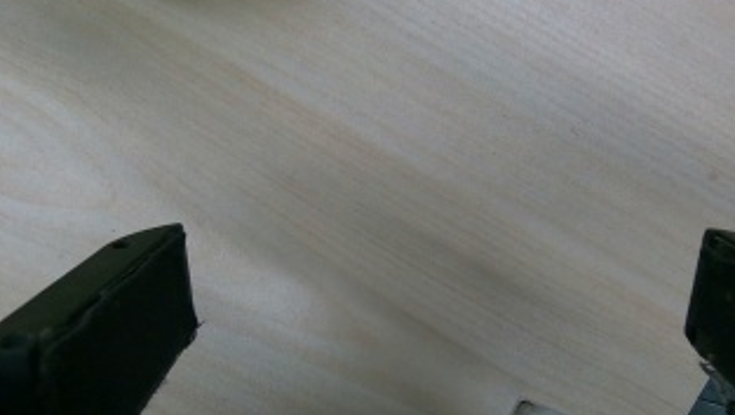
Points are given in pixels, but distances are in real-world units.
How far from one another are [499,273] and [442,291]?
16mm

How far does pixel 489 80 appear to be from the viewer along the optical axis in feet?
0.44

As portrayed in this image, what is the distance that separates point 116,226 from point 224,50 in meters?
0.06

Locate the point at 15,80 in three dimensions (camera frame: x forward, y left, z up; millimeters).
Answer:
(140, 94, 34)

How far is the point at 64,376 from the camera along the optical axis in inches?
2.38

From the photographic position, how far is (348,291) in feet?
0.46

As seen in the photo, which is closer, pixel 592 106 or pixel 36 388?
pixel 36 388

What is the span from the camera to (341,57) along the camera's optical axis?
0.442 ft

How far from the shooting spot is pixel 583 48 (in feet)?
0.43

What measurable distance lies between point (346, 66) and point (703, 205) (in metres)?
0.10

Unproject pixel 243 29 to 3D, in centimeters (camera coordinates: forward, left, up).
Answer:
(13.6, 3.2, 4.7)

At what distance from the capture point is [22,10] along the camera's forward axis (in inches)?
5.45

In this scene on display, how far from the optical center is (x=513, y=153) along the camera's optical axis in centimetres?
13.4

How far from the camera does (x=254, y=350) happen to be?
0.464 feet

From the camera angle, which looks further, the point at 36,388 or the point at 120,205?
the point at 120,205

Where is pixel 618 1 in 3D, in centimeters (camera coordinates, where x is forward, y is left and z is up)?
(13.1, -6.6, 5.4)

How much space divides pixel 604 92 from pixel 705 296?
2.65 inches

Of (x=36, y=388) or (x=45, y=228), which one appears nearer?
(x=36, y=388)

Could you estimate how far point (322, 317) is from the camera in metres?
0.14

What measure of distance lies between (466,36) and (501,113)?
0.073 ft
